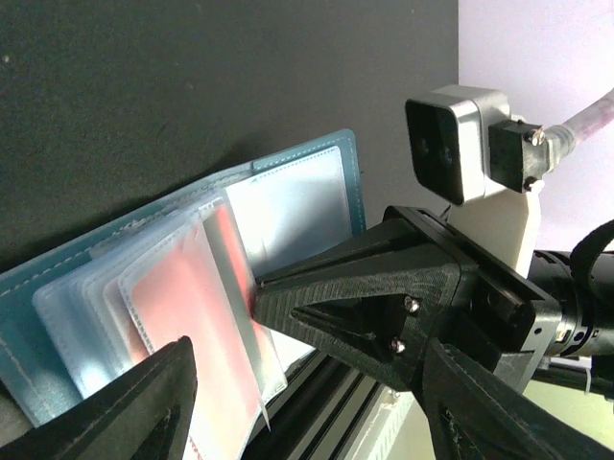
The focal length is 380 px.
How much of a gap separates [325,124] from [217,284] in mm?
131

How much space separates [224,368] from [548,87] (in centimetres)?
66.5

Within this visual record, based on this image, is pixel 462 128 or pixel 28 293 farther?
pixel 462 128

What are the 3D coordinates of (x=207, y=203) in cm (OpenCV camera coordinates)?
(-3.5, -1.0, 13.1)

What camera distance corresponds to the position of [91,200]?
10.6 centimetres

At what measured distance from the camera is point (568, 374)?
66.8 cm

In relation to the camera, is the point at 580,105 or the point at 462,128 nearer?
the point at 462,128

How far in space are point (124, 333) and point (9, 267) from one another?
31 mm

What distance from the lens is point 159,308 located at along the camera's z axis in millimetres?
107

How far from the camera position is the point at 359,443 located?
0.283 metres

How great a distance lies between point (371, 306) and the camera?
17.3 centimetres

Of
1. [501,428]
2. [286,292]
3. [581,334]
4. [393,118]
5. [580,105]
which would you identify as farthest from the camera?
[580,105]

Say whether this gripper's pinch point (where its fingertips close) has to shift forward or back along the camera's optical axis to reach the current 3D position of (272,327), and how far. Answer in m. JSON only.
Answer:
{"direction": "forward", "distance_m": 0.056}

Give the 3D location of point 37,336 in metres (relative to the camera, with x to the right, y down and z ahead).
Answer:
(-0.067, 0.026, 0.092)

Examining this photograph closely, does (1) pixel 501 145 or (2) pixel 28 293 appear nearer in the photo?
(2) pixel 28 293

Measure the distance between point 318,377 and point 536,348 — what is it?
0.147 metres

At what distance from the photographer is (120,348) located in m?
0.100

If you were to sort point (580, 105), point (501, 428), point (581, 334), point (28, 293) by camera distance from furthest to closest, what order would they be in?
point (580, 105)
point (581, 334)
point (28, 293)
point (501, 428)

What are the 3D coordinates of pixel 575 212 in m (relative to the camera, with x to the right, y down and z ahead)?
(0.435, -0.034, 0.607)

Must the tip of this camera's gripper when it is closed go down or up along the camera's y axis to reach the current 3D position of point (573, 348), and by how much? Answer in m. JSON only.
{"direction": "down", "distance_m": 0.021}

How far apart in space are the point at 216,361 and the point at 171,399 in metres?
0.045

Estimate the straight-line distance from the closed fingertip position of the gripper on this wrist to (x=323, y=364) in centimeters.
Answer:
17.0

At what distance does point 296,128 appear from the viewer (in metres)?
0.197

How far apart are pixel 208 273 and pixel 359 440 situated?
0.734 ft

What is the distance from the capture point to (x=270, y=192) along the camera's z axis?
6.13 inches

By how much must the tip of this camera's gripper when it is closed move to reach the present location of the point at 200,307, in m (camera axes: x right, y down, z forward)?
(-0.036, -0.009, 0.027)

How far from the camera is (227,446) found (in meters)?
0.135
